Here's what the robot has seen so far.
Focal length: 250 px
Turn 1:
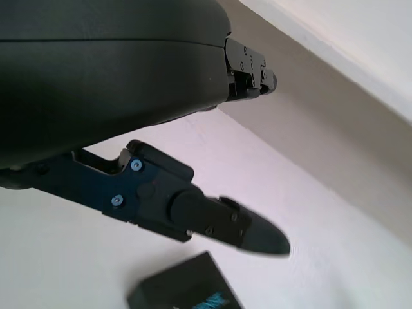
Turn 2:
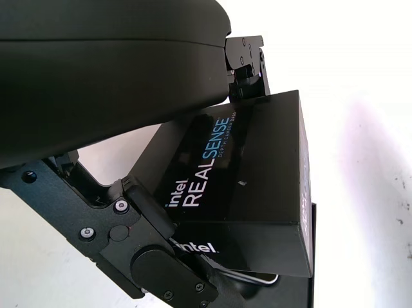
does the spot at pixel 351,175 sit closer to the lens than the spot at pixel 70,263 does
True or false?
False

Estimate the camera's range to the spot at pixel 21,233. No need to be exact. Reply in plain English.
Somewhere near 8 inches.

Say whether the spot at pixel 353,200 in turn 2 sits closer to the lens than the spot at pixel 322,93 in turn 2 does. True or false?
True

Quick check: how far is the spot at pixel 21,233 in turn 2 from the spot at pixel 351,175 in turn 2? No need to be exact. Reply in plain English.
About 11 inches, straight-line.

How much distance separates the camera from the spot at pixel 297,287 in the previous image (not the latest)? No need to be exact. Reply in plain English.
Estimated at 13 inches.

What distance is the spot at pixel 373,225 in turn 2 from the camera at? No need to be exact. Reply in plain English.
The depth is 9 inches.

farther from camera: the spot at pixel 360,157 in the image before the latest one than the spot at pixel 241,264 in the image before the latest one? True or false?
True

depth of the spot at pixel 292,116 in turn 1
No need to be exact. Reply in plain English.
It's about 20 inches away.

